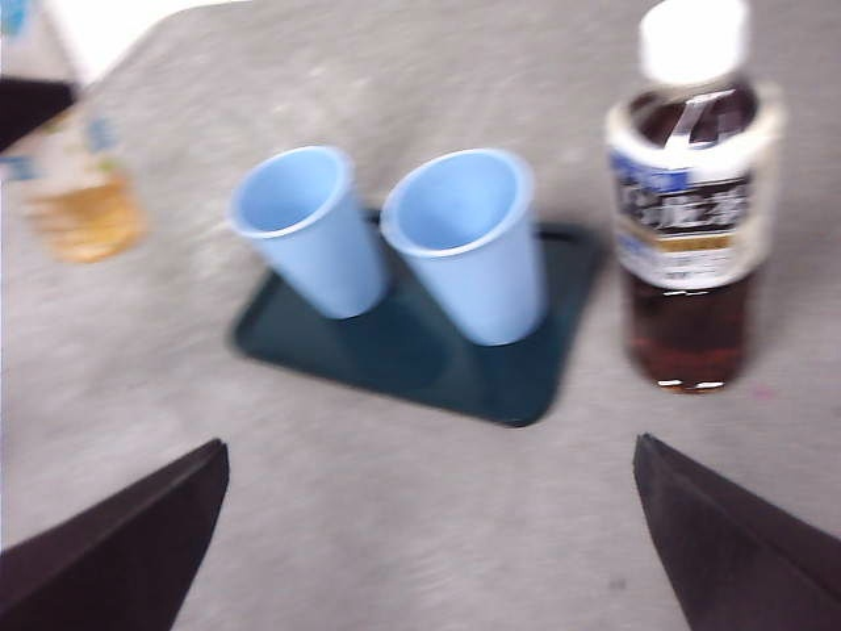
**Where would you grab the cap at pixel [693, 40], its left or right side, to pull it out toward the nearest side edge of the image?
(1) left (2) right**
(2) right

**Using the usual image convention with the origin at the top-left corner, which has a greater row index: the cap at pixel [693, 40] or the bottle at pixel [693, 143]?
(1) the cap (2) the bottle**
(2) the bottle

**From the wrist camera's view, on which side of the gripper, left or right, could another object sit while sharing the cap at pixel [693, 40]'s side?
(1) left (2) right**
(2) right

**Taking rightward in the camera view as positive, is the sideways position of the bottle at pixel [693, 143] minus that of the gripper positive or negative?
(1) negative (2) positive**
(2) positive

